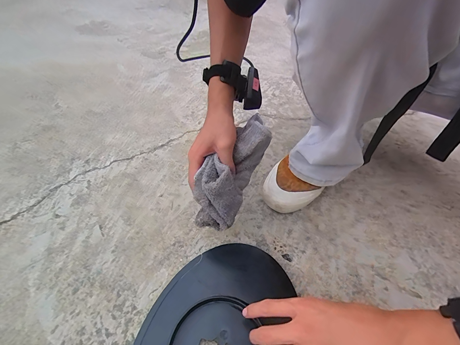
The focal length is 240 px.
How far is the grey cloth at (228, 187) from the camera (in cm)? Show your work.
Opposite edges: (255, 113), (204, 226)
Real size ≈ 19.6 cm
Size in pixels = sqrt((255 - 204)^2 + (226 - 113)^2) = 124 px
Distance = focal length * real size / size in pixels = 240 * 19.6 / 124 = 37.9 cm
